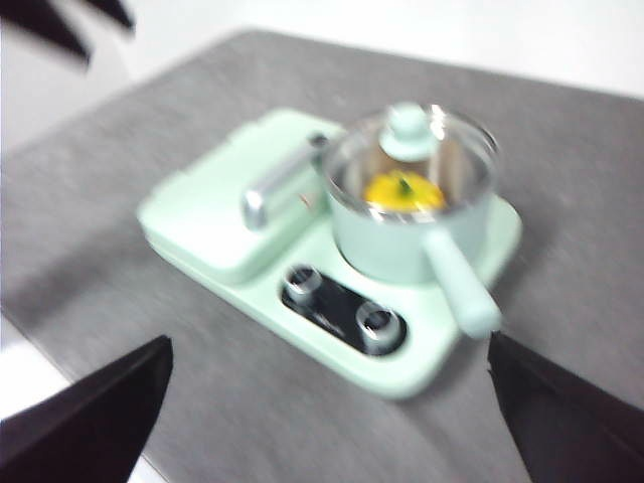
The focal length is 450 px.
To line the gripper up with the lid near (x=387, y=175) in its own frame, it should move 5.9 cm to the right and 3.4 cm down.
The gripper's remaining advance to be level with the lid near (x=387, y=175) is 35.3 cm.
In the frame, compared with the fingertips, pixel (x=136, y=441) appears lower.
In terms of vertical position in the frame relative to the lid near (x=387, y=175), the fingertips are further down.
